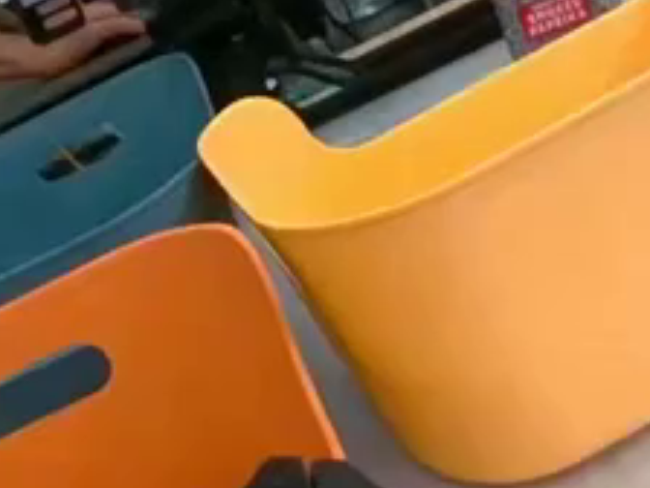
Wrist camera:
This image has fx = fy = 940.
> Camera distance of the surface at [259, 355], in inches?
Roughly 11.6 inches from the viewpoint.
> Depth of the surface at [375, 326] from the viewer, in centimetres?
It's about 28.9 centimetres away.
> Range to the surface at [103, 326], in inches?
It's roughly 11.7 inches from the lens.
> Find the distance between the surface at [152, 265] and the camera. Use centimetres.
Close to 29.0 centimetres.
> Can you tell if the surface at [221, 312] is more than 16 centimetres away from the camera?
yes
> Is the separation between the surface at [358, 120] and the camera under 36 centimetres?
no
